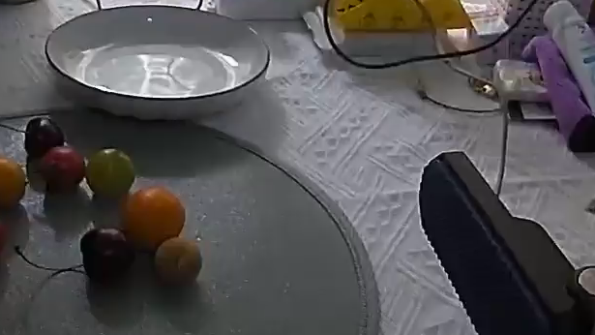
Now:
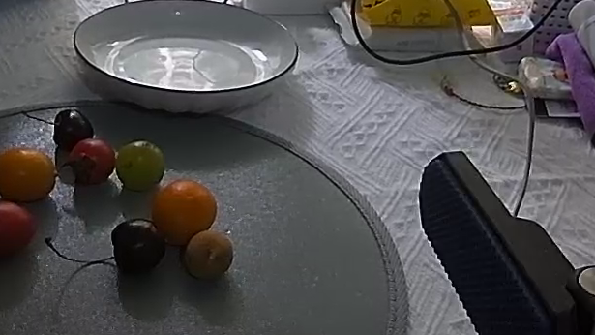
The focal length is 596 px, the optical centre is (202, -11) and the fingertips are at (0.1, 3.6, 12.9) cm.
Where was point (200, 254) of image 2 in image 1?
[169, 261]
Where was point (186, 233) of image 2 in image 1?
[155, 240]
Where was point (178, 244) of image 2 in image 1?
[147, 251]
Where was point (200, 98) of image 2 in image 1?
[173, 105]
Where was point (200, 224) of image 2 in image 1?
[170, 230]
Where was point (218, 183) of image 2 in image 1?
[187, 190]
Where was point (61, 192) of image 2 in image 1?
[32, 200]
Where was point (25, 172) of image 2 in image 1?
out of view
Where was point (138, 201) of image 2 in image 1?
[108, 209]
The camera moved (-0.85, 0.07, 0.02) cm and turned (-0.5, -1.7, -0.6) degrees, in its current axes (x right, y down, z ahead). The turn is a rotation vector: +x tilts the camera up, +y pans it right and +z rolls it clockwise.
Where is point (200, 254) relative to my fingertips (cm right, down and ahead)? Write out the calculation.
Same point in image 1: (169, 261)
Lens distortion: too large to triangulate
Depth by eye ≈ 27.0 cm
Right of the camera ≈ -0.1 cm
Down from the camera ≈ 12.9 cm
From the fingertips = (right, down, depth) − fingertips = (-0.1, 12.9, 27.0) − (0.1, 3.6, 12.9) = (-0.2, 9.3, 14.1) cm
Between the fingers? no
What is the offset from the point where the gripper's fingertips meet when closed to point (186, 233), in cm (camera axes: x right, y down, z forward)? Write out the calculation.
Same point in image 1: (155, 240)
Lens distortion: too large to triangulate
Depth by eye ≈ 28.8 cm
Right of the camera ≈ -0.8 cm
Down from the camera ≈ 12.5 cm
From the fingertips = (right, down, depth) − fingertips = (-0.8, 12.5, 28.8) − (0.1, 3.6, 12.9) = (-0.9, 8.9, 15.9) cm
Between the fingers? no
